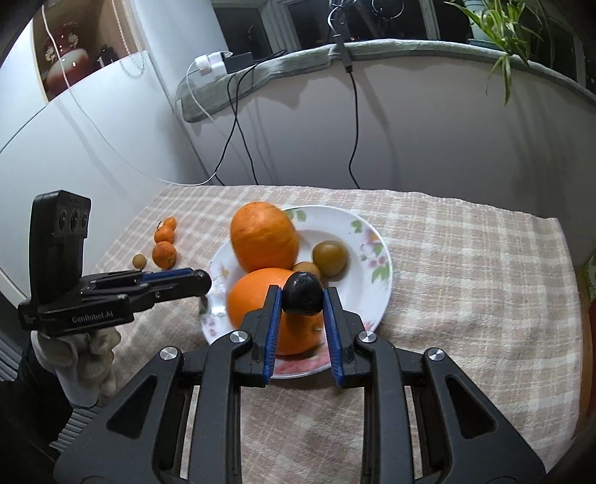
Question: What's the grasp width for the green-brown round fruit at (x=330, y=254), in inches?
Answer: Maybe 1.2 in.

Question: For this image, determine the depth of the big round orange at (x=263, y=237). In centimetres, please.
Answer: About 17.8 cm.

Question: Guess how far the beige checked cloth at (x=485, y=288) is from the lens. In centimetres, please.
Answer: Somewhere near 15.7 cm.

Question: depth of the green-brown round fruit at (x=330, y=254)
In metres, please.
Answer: Looks like 0.201 m.

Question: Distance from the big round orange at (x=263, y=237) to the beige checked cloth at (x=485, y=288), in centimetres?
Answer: About 20.6 cm apart.

